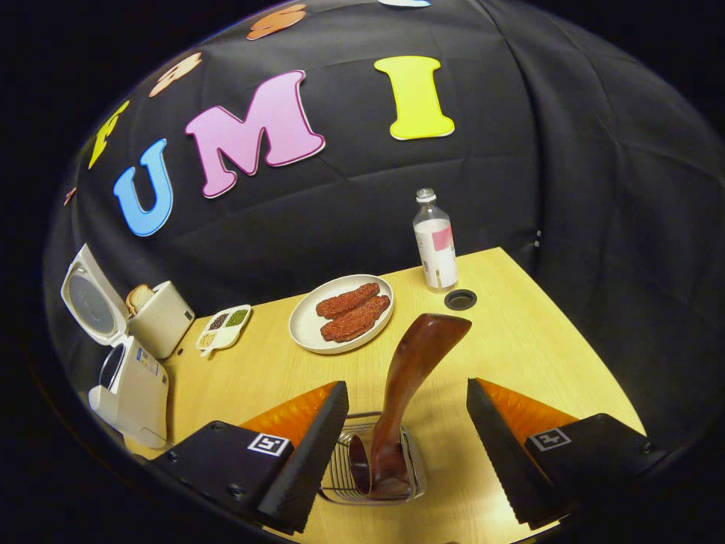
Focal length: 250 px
Between pixel <501, 303> and pixel <335, 204>, which is at greater depth? -> Pixel <335, 204>.
Can you tell how far pixel <366, 260> is from the camera in centimeters? Round it. -> 66cm.
What's the distance to pixel <342, 351> from the camera position in centimeters? Round it. -> 36cm.
